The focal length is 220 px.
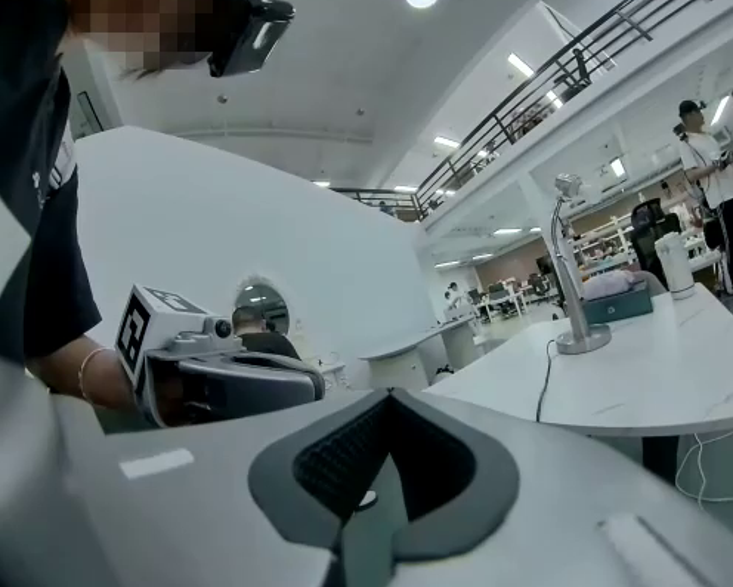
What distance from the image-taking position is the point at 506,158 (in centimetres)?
256.9

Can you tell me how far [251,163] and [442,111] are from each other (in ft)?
16.46

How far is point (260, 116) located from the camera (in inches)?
164.12

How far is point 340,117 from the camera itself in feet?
15.36

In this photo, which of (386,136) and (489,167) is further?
(386,136)

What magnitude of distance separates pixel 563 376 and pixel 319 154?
704.1 centimetres

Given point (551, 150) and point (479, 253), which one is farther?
point (479, 253)

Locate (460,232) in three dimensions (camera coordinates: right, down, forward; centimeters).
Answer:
(220.3, -143.6, 486.9)

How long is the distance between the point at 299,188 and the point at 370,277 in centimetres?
117.5

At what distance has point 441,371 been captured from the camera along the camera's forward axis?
68.68 inches

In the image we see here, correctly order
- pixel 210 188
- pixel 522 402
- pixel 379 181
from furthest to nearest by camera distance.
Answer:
pixel 379 181 → pixel 210 188 → pixel 522 402

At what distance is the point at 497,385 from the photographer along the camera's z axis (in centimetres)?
45.3

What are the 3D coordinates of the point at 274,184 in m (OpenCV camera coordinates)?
(-0.949, -1.078, 2.058)

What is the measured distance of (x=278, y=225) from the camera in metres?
1.99

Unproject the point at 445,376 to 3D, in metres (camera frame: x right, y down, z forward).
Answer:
(0.630, 0.685, 1.700)

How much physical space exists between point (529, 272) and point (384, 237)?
240.76 inches

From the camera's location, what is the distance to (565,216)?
223.6 cm

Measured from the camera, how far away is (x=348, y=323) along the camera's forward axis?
205.1 centimetres

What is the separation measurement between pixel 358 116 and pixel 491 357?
6191 mm

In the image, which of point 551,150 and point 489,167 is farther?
point 489,167

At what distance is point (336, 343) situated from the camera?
196.4 cm

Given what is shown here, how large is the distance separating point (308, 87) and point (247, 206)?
4.02 metres

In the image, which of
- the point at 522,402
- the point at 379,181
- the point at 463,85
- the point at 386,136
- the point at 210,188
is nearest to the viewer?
the point at 522,402
